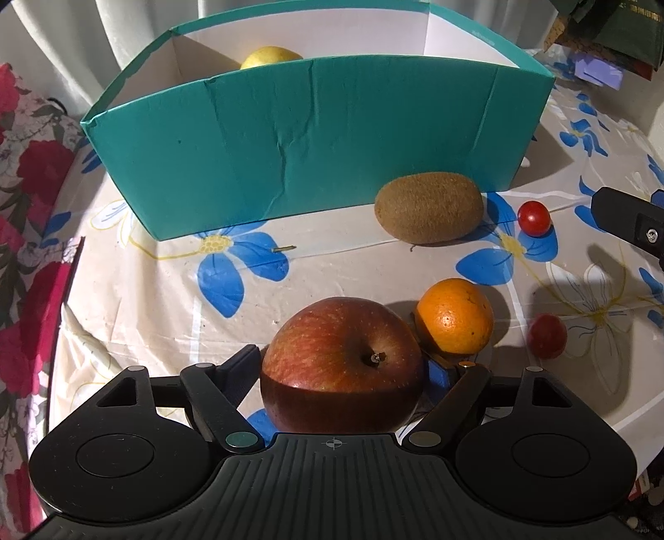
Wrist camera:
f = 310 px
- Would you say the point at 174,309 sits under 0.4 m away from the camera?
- yes
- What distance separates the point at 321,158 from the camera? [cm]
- ~17.0 cm
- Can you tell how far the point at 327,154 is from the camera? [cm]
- ~16.8 cm
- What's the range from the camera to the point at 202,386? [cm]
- ~8.3 cm
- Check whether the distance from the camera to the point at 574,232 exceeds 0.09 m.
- yes
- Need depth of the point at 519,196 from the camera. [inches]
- ~8.7 in
